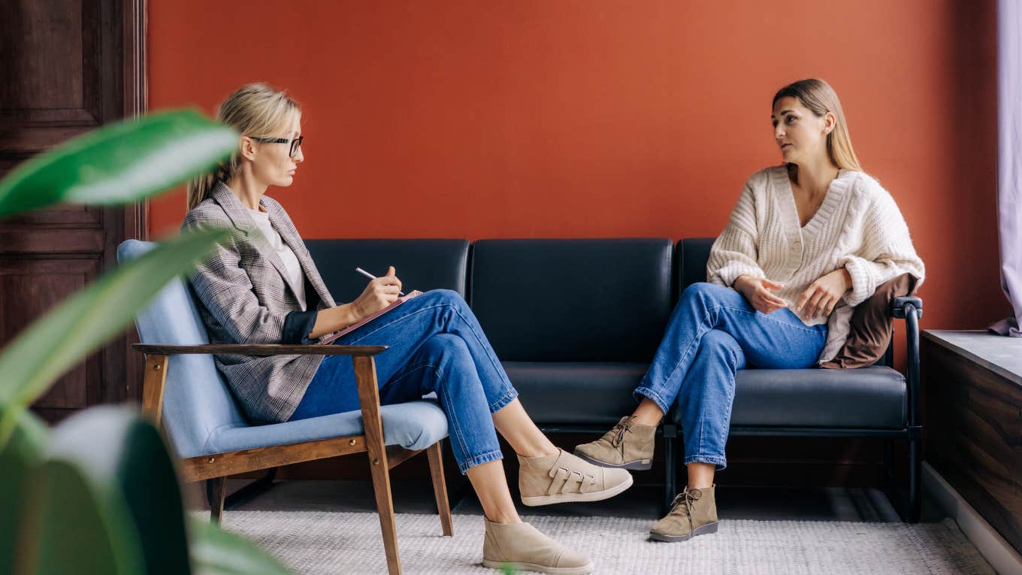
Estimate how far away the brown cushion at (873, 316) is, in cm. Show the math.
Edge pixels: (906, 274), (846, 368)
Real size ≈ 34.1 cm
Apparent size = √((906 - 846)² + (368 - 274)²) = 112 px
Focal length ≈ 890 px
Distance = focal length · real size / apparent size = 890 · 34.1 / 112 = 271.0 cm
